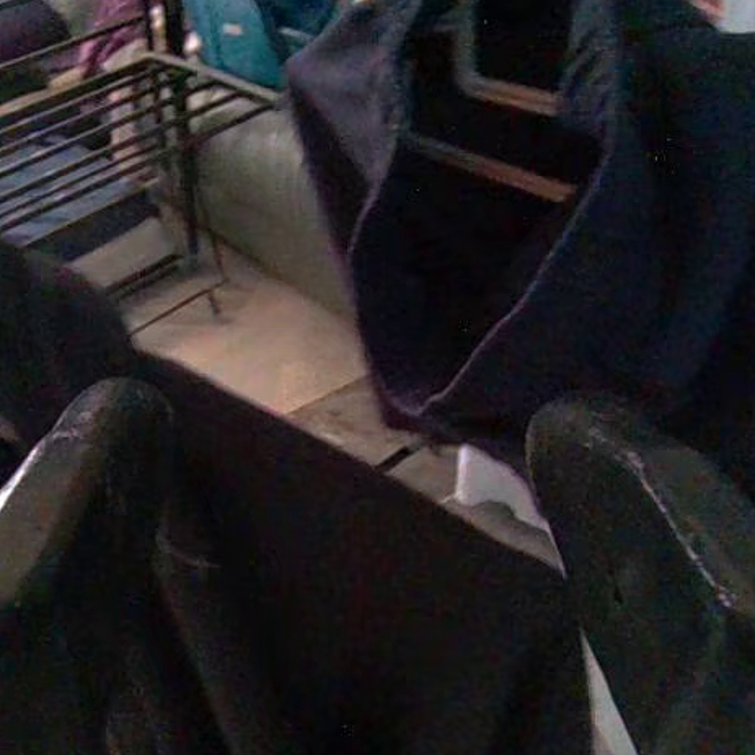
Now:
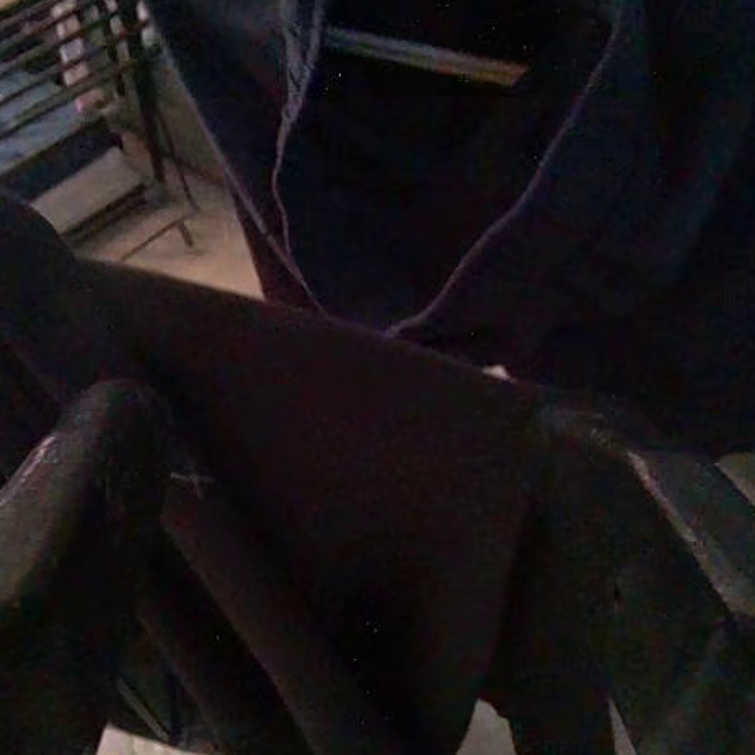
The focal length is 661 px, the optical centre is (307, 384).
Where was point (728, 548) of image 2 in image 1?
on the gripper
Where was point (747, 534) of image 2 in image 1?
on the gripper
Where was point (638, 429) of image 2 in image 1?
on the gripper
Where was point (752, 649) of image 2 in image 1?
on the gripper
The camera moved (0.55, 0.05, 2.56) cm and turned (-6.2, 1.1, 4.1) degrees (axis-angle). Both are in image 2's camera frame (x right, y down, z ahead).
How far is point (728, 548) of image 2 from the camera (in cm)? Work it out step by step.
Match in image 1: it moves with the camera, so can't triangulate
Estimated depth ≈ 6.1 cm
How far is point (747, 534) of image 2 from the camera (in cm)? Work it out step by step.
Match in image 1: it moves with the camera, so can't triangulate
Estimated depth ≈ 6.2 cm
